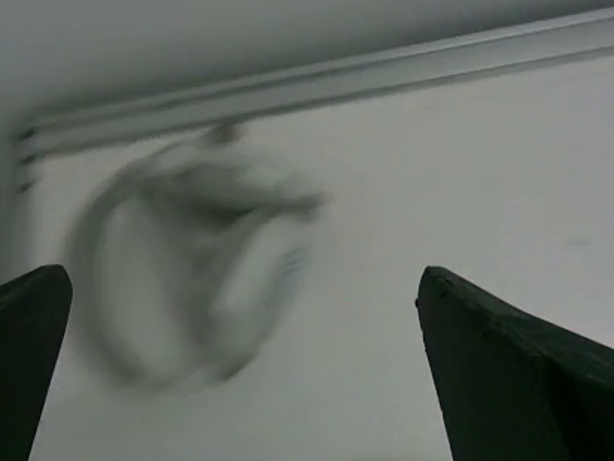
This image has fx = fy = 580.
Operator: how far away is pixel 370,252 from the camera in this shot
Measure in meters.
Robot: 0.484 meters
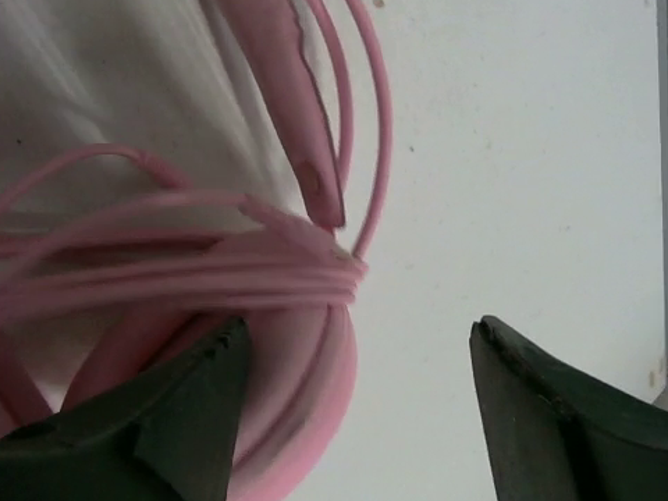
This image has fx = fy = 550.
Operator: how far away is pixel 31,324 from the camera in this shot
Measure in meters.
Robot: 0.202 meters
